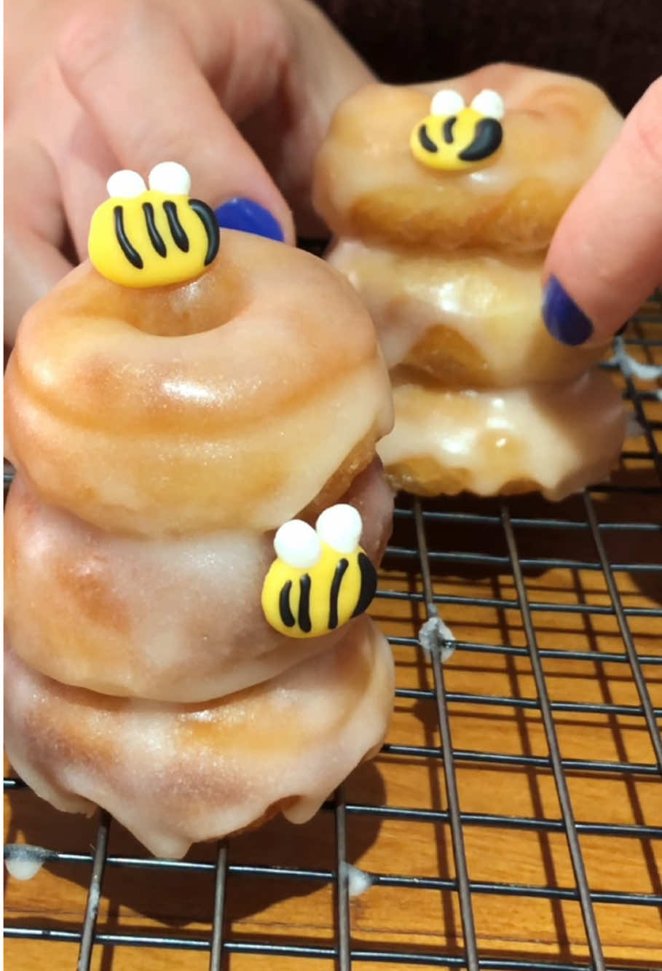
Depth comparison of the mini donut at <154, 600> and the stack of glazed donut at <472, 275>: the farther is the stack of glazed donut.
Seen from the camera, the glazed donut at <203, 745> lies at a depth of 0.248 m.
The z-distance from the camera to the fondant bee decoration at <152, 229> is 0.236 m.
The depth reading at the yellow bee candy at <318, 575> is 0.229 m.
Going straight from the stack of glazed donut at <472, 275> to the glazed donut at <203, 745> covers 0.126 m.
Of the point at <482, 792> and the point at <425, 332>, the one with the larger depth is the point at <425, 332>.
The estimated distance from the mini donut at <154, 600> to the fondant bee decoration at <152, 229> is 0.057 m.
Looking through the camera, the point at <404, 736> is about 0.292 m away.
